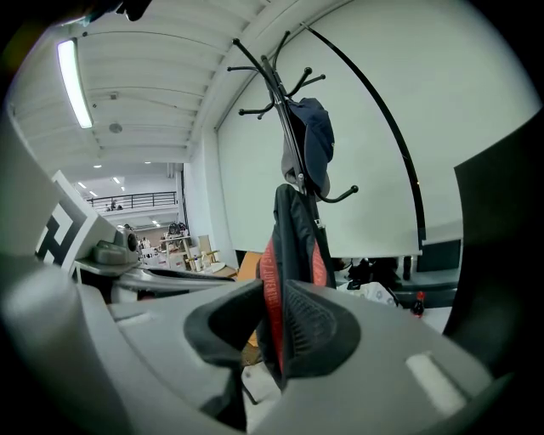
How far away does the surface at 183,200 sit from the point where this was shot?
Answer: About 5.61 meters
How far away from the viewer does the surface at 230,194 sit?
Answer: About 1.46 meters
Is the surface at 229,157 or is the surface at 333,108 the farther one from the camera?
Answer: The surface at 229,157
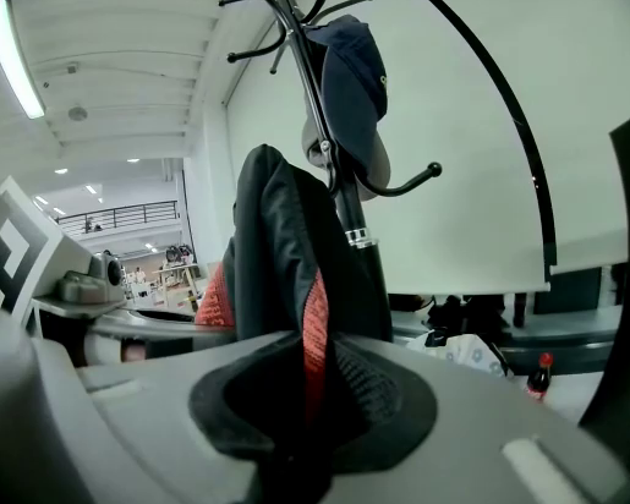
How far away does the surface at 244,319 sit from the point where this was shot?
Answer: About 0.11 meters
How far away from the viewer does the surface at 269,77 sit?
Answer: About 0.88 meters
Is the surface at 217,208 or is the surface at 332,70 the farther one from the camera?
Answer: The surface at 217,208
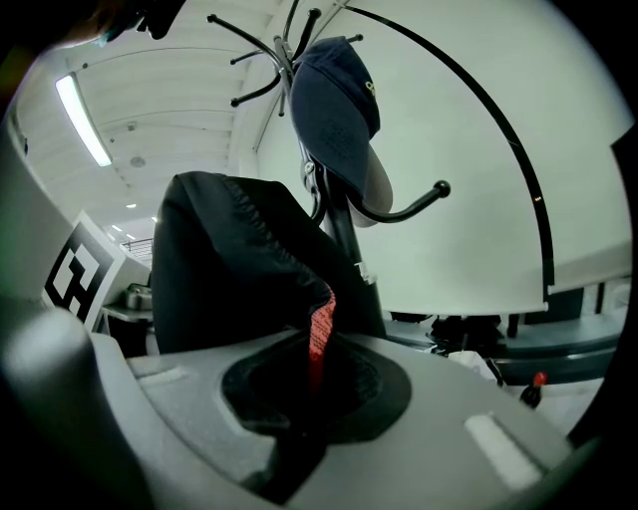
How far away does the surface at 257,161 sit from the point where this was shot?
Answer: About 1.60 meters
How far away from the viewer does the surface at 309,127 sit?
Answer: About 0.09 meters
Is the surface at 237,170 or is the surface at 353,171 the farther one from the camera?
Answer: The surface at 237,170
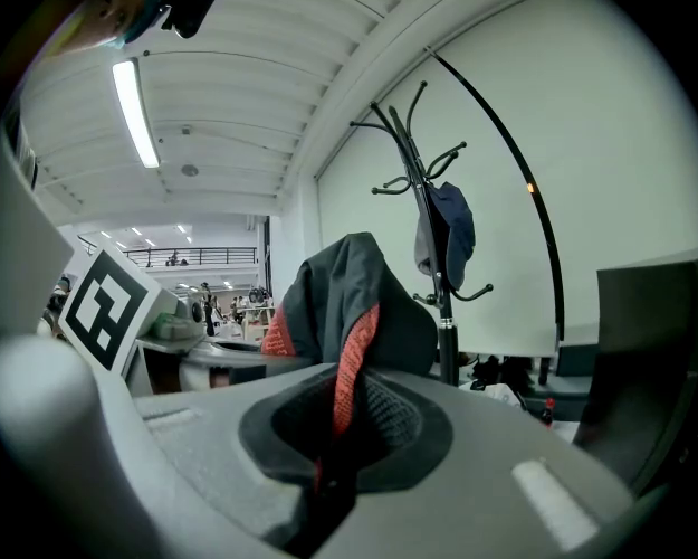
How far away does the surface at 269,172 sit from the point where this was shot?
Answer: About 2.06 meters
How far away from the viewer does the surface at 281,335 sit?
Answer: About 0.14 meters
Is the surface at 308,219 or is the surface at 449,300 the farther one from the camera?
Answer: The surface at 308,219
